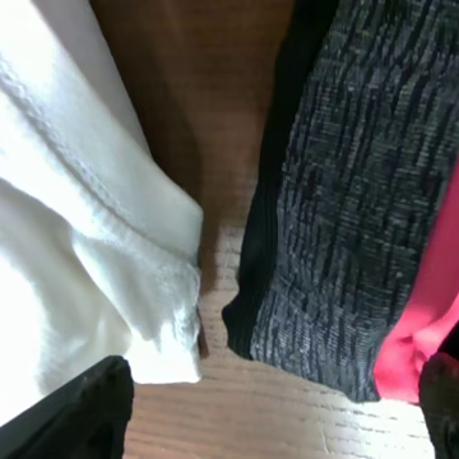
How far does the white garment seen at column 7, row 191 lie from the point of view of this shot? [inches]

3.2 inches

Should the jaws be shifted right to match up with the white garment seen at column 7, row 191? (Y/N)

N

